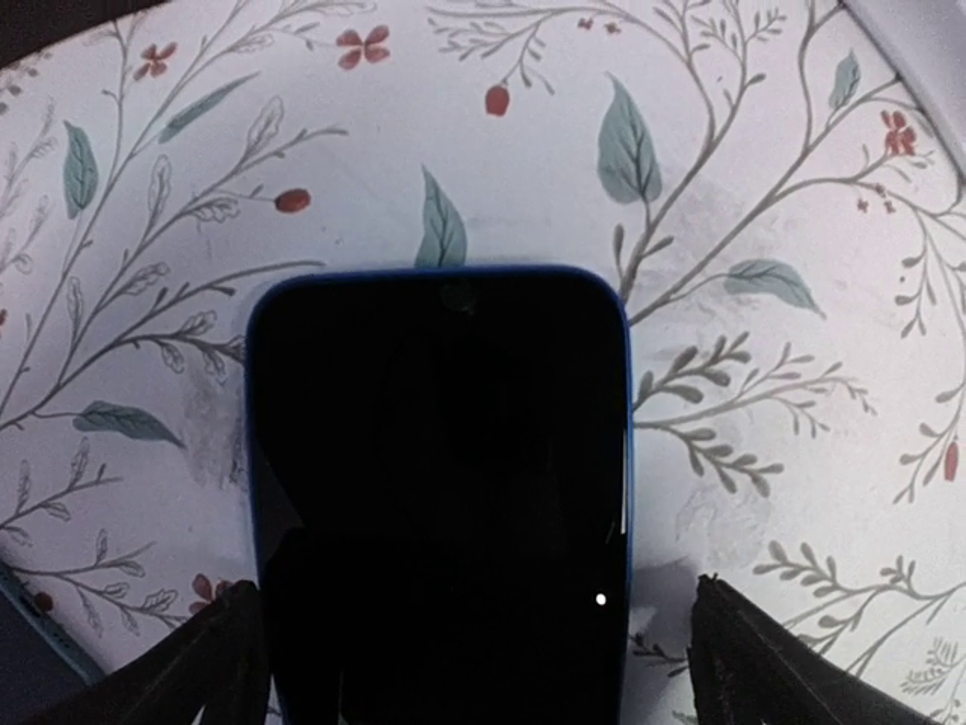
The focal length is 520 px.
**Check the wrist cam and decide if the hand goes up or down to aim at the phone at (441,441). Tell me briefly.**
Direction: up.

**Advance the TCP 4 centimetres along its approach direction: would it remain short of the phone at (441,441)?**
No.

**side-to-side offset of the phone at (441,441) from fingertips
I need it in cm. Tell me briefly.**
My estimate is 0.7 centimetres left.

